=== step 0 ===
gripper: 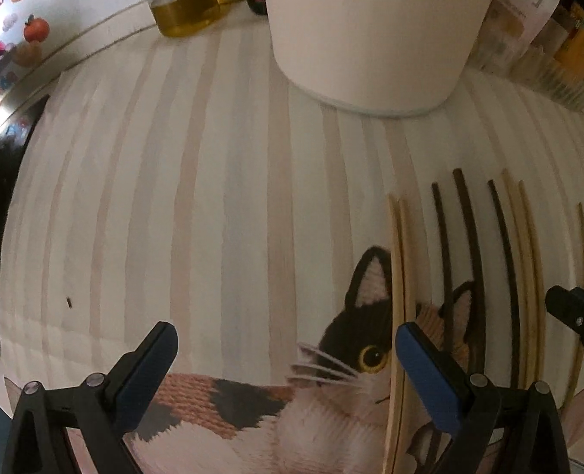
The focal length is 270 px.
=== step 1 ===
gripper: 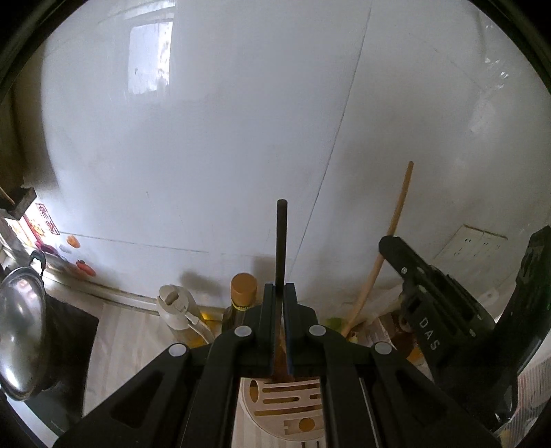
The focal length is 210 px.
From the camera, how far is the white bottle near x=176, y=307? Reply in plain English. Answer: Its depth is about 26.0 cm.
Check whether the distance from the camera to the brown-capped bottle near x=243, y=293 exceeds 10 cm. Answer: Yep
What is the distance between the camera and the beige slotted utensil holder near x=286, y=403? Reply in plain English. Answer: I'd say 17.8 cm.
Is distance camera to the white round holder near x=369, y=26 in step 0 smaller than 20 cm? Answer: Yep
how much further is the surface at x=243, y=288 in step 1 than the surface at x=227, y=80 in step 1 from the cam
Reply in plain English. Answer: About 11.4 cm.
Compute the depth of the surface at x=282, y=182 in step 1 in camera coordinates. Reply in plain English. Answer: That's 19.6 cm.
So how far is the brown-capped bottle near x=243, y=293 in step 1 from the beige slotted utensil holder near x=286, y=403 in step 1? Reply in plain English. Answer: I get 14.0 cm.
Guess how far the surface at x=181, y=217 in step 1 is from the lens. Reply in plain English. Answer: 22.3 cm, roughly.
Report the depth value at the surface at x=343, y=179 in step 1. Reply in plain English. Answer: Its depth is about 19.4 cm.
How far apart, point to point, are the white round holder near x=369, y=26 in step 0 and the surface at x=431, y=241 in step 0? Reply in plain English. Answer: Somewhere around 13.6 cm.
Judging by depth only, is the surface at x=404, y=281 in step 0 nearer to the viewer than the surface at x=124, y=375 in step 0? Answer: Nope
